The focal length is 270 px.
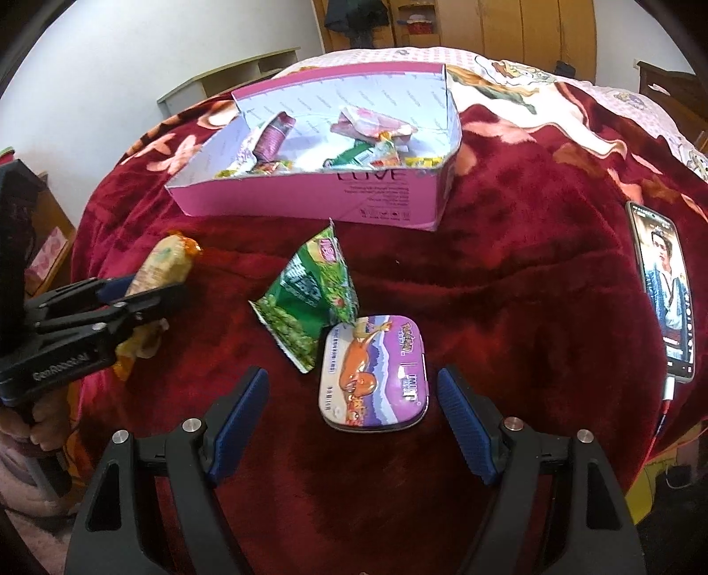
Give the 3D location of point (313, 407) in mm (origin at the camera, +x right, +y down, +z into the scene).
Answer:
(-20, 53, 125)

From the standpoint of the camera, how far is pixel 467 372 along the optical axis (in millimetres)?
116

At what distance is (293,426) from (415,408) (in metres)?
0.060

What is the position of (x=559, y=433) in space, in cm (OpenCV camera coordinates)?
(8.2, 5.5, 7.6)

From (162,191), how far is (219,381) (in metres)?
0.322

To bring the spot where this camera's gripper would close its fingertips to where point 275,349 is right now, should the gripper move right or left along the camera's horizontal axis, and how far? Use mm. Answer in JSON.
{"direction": "left", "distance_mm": 46}

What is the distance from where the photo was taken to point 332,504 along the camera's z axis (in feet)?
0.314

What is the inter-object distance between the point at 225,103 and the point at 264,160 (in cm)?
48.2

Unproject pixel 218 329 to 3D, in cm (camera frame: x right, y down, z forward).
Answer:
(-8.8, 2.1, 16.0)

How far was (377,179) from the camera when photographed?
0.516 ft

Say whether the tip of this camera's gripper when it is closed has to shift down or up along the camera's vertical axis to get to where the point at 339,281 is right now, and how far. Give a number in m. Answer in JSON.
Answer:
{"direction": "up", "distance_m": 0.044}

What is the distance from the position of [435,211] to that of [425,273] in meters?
0.045

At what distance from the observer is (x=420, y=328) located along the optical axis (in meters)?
0.139

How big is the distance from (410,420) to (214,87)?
5.933ft

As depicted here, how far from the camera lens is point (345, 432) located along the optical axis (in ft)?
0.373

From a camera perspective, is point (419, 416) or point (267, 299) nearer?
point (419, 416)

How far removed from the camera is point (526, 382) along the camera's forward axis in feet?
0.316

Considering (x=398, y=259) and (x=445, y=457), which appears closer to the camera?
(x=445, y=457)

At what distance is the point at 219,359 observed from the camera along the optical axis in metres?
0.148

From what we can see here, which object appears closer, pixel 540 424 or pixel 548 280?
pixel 540 424

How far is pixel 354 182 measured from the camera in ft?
0.539

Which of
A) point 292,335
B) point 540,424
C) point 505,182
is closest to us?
point 540,424

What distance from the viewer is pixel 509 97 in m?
0.385

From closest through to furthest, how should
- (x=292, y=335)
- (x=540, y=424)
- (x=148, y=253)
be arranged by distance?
(x=540, y=424)
(x=292, y=335)
(x=148, y=253)

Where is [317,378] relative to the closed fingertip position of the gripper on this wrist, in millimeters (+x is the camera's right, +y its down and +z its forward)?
(-20, 5, 4)

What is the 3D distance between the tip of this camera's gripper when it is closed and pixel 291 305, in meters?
0.046

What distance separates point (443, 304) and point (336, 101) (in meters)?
0.268
